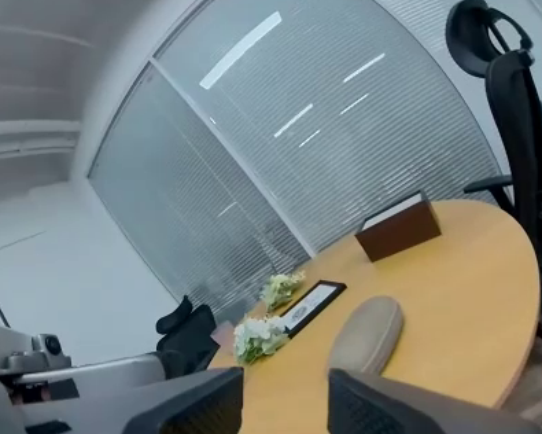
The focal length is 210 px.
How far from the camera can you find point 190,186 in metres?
1.25

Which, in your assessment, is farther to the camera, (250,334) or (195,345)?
(195,345)

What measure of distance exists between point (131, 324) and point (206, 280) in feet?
2.11

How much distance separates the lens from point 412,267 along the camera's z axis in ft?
1.22

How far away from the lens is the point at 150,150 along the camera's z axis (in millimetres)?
1297

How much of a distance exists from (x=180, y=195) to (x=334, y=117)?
3.196ft

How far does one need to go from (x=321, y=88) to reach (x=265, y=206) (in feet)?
2.12

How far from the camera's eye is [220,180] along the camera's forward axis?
1.19 meters

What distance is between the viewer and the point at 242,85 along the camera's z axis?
1051 mm

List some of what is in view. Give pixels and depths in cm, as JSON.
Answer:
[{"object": "case", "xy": [368, 334], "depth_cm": 22.4}]

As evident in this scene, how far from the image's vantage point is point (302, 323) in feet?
1.49

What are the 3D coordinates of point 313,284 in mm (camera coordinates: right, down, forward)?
(147, 230, 674)

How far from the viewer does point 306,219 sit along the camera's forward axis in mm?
1067

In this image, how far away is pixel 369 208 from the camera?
37.71 inches

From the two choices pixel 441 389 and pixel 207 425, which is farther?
pixel 441 389

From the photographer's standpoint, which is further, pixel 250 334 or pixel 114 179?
pixel 114 179

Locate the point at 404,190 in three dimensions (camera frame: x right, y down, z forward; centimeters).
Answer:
(61.9, -15.0, 89.2)

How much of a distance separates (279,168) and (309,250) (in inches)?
17.74
